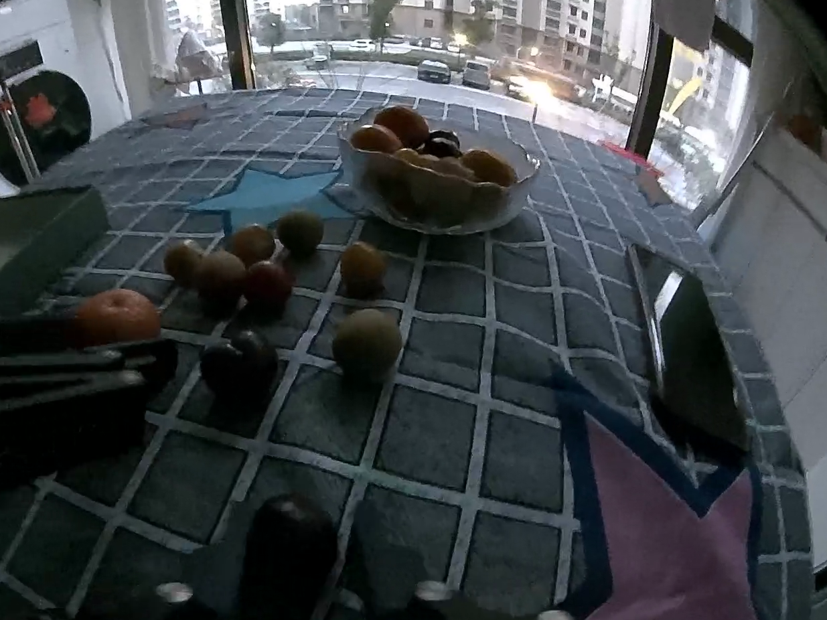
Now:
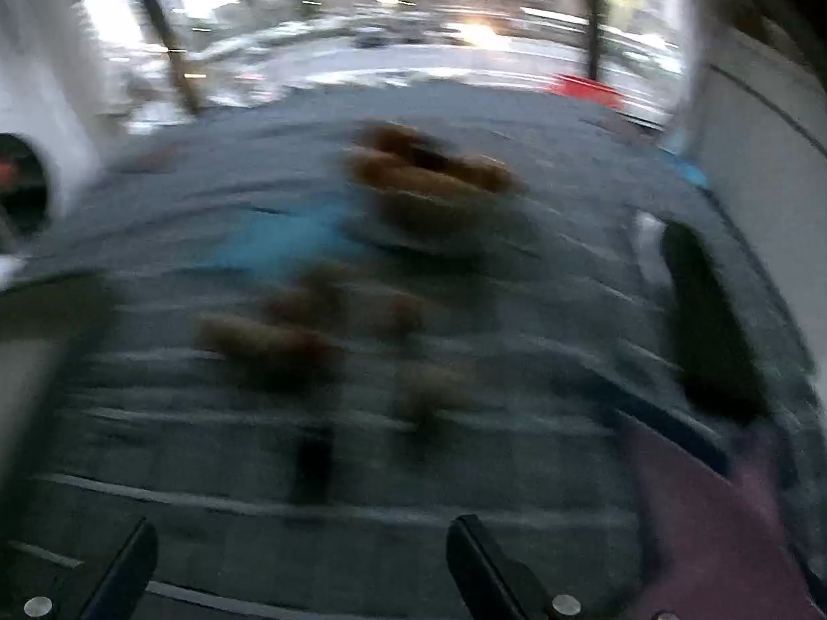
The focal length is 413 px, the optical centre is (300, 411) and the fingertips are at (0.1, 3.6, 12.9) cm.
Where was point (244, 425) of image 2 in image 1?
[178, 342]
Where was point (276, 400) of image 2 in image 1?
[218, 327]
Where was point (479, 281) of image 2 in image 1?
[462, 269]
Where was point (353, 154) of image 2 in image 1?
[365, 128]
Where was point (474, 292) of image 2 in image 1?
[453, 275]
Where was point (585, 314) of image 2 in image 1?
[567, 319]
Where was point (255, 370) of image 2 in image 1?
[204, 297]
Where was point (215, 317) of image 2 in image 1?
[182, 245]
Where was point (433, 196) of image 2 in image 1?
[429, 173]
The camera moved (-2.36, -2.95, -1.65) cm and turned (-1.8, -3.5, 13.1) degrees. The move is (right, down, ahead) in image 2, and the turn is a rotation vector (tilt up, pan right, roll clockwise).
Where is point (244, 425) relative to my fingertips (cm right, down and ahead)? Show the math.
Same point in image 1: (178, 342)
Lens distortion: small
Without the rotation = (178, 342) rotated by (1.8, 3.5, -13.1) degrees = (191, 356)
Parallax in y = 356 - 425 = -69 px
Pixels from centre = 356 - 411 = -55 px
Depth = (focal length * move down - pixels from centre * move ahead) / parallax = (413 * (-2.95) - (-55) * (-1.65)) / (-69) = (-1218.35 - 90.75) / (-69) = -1309.1 / (-69) = 19.0 cm
Right of the camera = (x - centre x) * depth / focal length = (244 - 300) * 19.0 / 413 = -2.6 cm
Down from the camera = (y - centre y) * depth / focal length = (425 - 411) * 19.0 / 413 = 0.6 cm
From the fingertips = (right, down, depth) - fingertips = (-2.6, 0.6, 19.0) - (0.1, 3.6, 12.9) = (-2.7, -3.0, 6.1) cm
Would the fingertips close on that exact spot? no
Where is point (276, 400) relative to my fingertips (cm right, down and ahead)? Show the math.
Same point in image 1: (218, 327)
Lens distortion: small
Without the rotation = (218, 327) rotated by (1.8, 3.5, -13.1) degrees = (225, 332)
Parallax in y = 332 - 400 = -68 px
Pixels from centre = 332 - 411 = -79 px
Depth = (focal length * move down - pixels from centre * move ahead) / parallax = (413 * (-2.95) - (-79) * (-1.65)) / (-68) = (-1218.35 - 130.35) / (-68) = -1348.7 / (-68) = 19.8 cm
Right of the camera = (x - centre x) * depth / focal length = (276 - 300) * 19.8 / 413 = -1.2 cm
Down from the camera = (y - centre y) * depth / focal length = (400 - 411) * 19.8 / 413 = -0.5 cm
From the fingertips = (right, down, depth) - fingertips = (-1.2, -0.5, 19.8) - (0.1, 3.6, 12.9) = (-1.3, -4.1, 6.9) cm
Would the fingertips close on that exact spot? no
